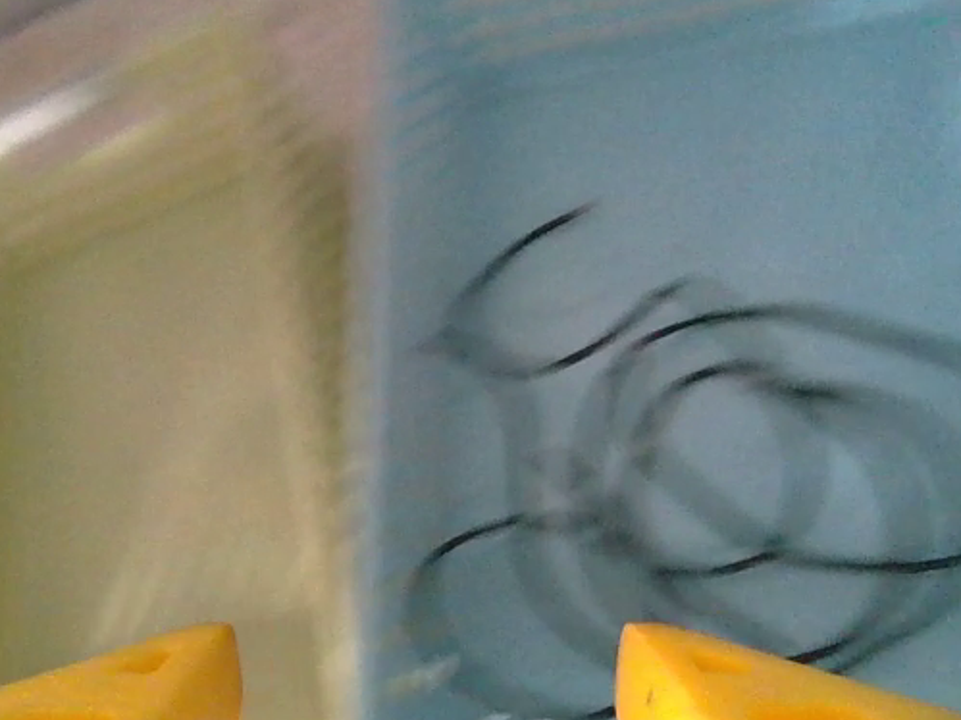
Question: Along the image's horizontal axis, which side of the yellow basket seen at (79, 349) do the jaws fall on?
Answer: Right

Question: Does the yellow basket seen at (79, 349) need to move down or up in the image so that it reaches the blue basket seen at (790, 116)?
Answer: Up

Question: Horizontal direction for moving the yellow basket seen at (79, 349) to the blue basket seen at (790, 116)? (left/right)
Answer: Right

